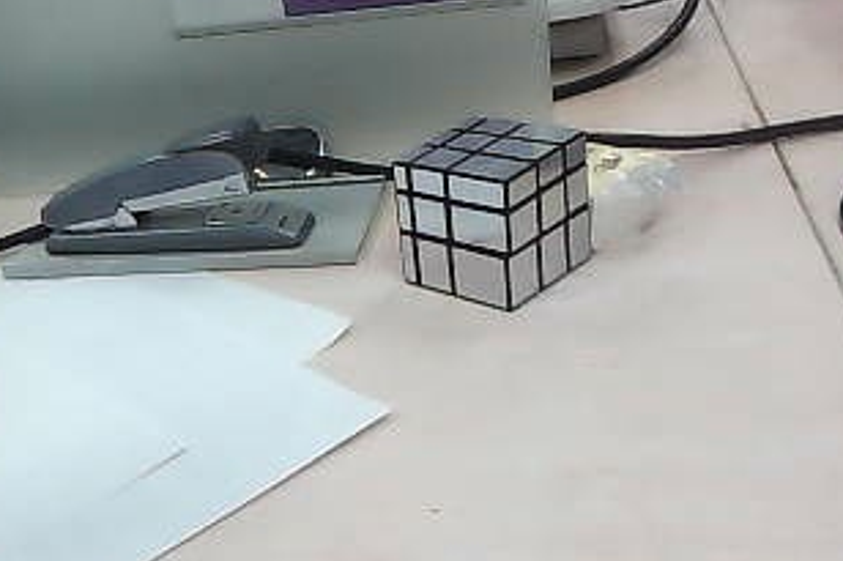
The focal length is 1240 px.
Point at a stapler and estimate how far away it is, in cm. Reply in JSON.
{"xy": [184, 201], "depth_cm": 59.6}
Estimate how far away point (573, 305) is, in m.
0.50
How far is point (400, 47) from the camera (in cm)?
63.2
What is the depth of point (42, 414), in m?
0.49
